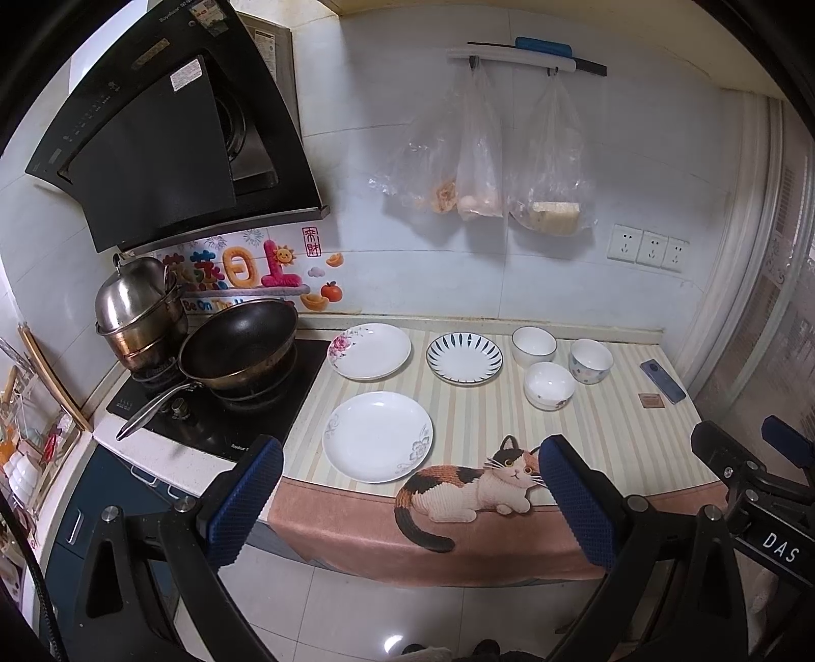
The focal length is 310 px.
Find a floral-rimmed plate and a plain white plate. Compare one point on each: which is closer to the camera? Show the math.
Floral-rimmed plate: pixel (462, 357), depth ~ 75.9 cm
Plain white plate: pixel (377, 435), depth ~ 59.2 cm
Compare the depths: 59.2 < 75.9
Answer: plain white plate
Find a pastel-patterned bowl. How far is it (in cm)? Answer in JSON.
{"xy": [590, 357], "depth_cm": 67.2}
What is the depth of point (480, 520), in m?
0.45
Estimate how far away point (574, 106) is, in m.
0.43
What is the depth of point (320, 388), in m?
0.70
